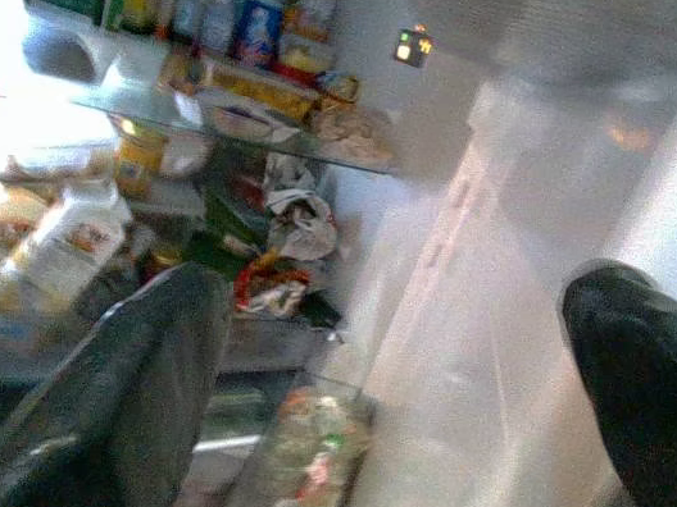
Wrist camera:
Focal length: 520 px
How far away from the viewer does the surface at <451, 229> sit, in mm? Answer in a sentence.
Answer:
The surface at <451, 229> lies at roughly 592 millimetres from the camera.
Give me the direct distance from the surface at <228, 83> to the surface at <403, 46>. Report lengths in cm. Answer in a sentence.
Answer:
The real-world distance between the surface at <228, 83> and the surface at <403, 46> is approximately 24.3 centimetres.
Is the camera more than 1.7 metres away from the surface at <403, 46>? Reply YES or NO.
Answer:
NO
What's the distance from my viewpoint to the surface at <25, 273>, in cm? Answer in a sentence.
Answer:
Seen from the camera, the surface at <25, 273> lies at a depth of 56.3 centimetres.
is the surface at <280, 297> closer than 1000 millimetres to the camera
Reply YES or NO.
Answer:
YES
